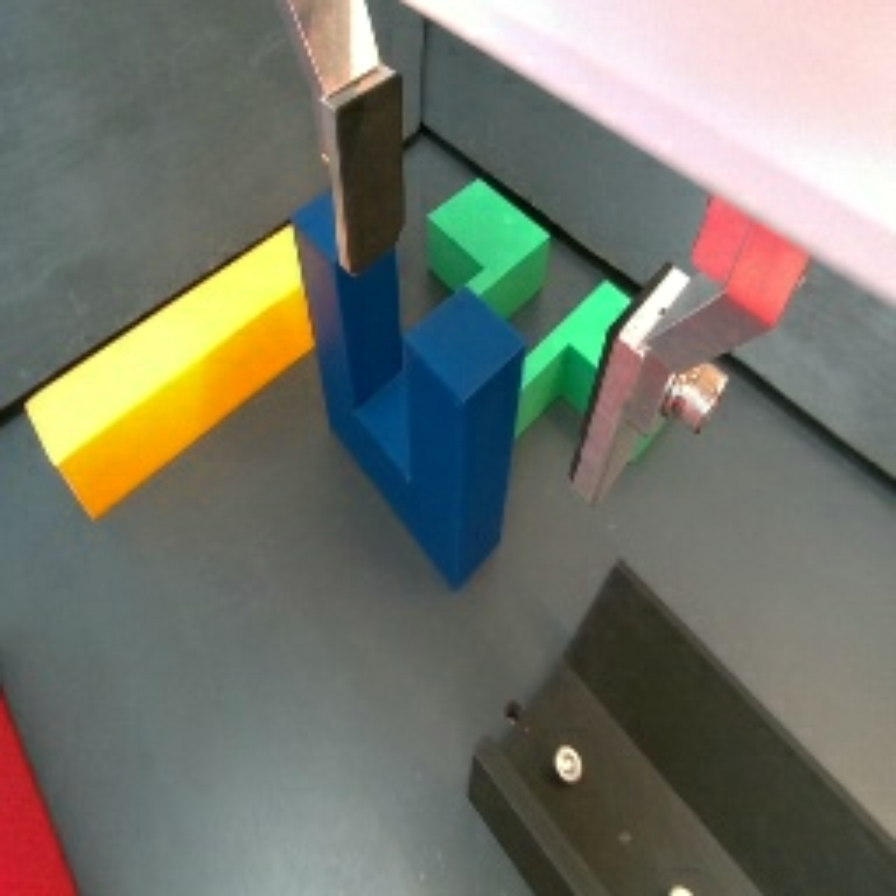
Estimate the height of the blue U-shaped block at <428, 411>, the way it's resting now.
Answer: About 0.099 metres.
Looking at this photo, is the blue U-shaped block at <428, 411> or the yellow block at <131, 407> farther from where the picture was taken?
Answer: The yellow block.
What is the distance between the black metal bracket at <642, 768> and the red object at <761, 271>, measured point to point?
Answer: About 0.173 metres.
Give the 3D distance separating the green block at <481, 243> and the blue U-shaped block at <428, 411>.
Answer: About 0.153 metres.
